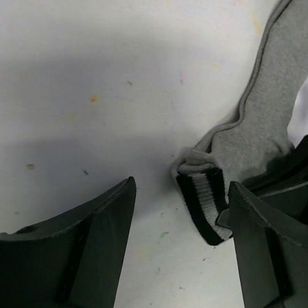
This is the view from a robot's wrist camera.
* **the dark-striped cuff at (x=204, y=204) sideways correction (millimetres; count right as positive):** 15
